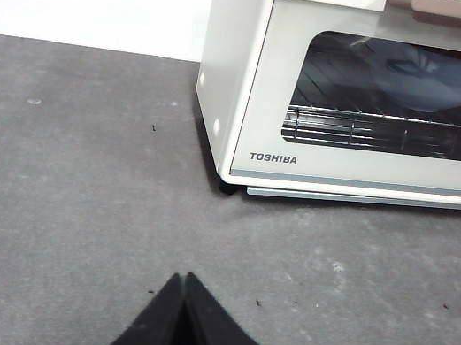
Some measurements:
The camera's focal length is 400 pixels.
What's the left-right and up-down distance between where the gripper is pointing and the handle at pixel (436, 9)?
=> right by 6.1 inches / up by 3.4 inches
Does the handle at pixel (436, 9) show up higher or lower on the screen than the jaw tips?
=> higher
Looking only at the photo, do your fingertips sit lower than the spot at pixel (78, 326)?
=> no
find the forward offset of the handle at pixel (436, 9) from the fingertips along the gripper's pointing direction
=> 6.5 inches
